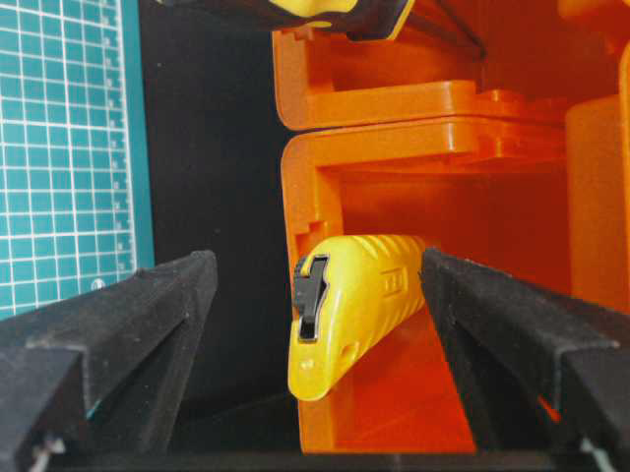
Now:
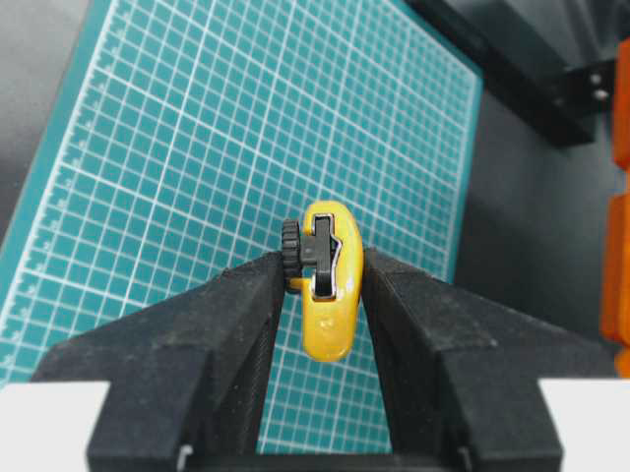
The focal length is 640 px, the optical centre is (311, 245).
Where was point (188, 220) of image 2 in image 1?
out of view
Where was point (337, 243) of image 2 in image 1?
moved
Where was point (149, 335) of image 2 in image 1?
on the gripper
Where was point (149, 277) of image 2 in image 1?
out of view
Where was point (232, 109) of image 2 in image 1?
out of view
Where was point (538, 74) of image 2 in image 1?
out of view
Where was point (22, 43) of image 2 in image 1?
out of view
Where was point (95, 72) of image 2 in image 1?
out of view
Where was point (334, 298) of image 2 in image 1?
moved
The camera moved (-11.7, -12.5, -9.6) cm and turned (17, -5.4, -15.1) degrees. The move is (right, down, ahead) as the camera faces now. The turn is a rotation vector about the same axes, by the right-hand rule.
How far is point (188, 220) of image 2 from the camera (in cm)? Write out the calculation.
In image 1: out of view, so can't triangulate
Depth by eye ≈ 31.7 cm
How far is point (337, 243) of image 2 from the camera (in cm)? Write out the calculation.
In image 1: it moved, so can't triangulate
Depth by eye ≈ 14.3 cm
